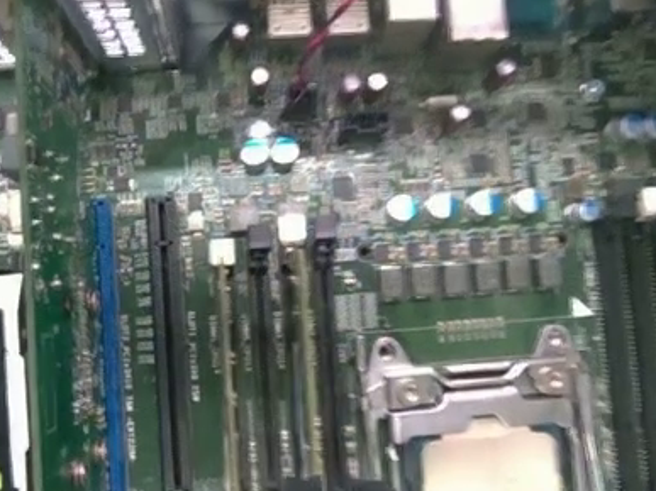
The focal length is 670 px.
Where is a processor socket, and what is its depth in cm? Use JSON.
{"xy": [478, 464], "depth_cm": 20.8}
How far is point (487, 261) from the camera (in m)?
0.215
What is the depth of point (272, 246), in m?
0.210
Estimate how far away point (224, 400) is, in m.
0.210
